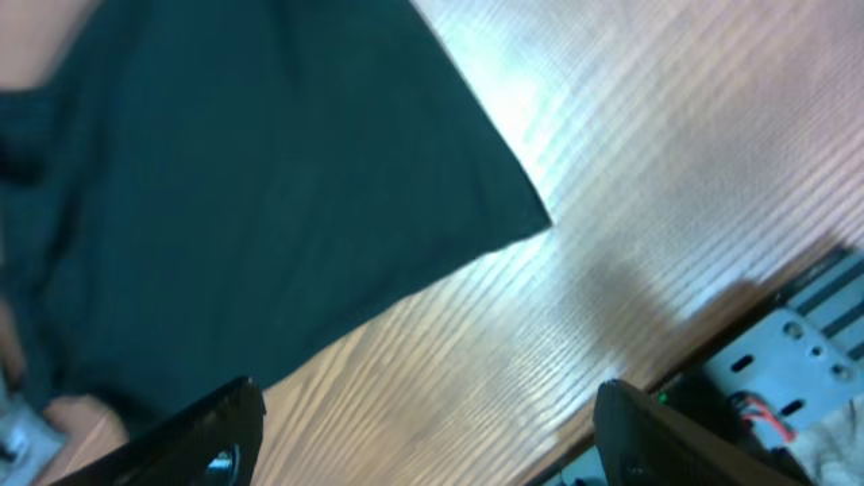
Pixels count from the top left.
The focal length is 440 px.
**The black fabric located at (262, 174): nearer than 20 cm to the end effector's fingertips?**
No

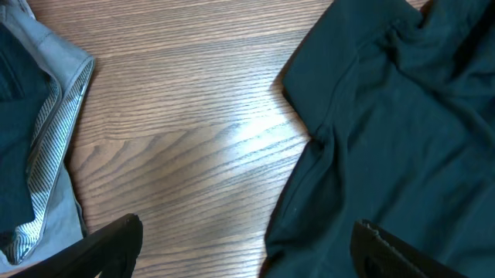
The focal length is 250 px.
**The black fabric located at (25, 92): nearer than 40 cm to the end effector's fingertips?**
Yes

